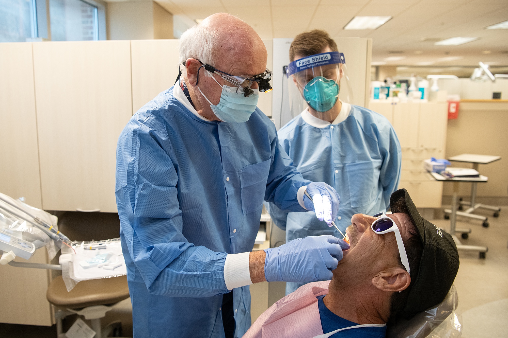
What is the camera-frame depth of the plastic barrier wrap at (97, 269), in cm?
184.4
